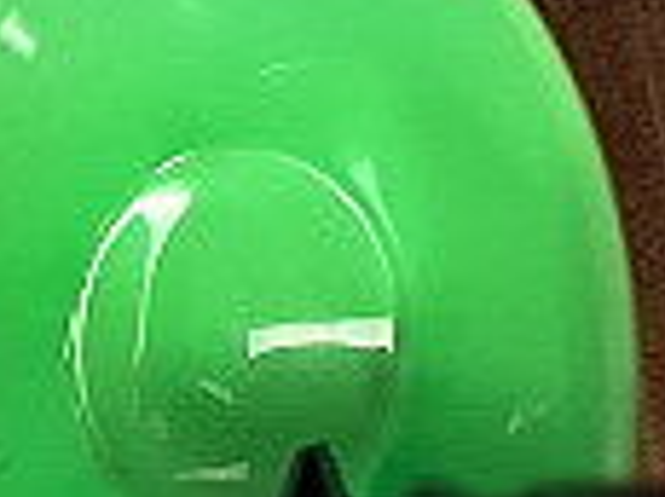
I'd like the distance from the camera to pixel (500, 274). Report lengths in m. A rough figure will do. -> About 0.10 meters from the camera.
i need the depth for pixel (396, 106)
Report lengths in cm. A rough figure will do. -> Around 12 centimeters.
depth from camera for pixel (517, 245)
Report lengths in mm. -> 97 millimeters, roughly.
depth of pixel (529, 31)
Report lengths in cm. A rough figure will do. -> Roughly 8 centimeters from the viewpoint.
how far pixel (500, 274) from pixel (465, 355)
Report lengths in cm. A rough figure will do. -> It's about 2 centimeters.
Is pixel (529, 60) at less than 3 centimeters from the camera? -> no
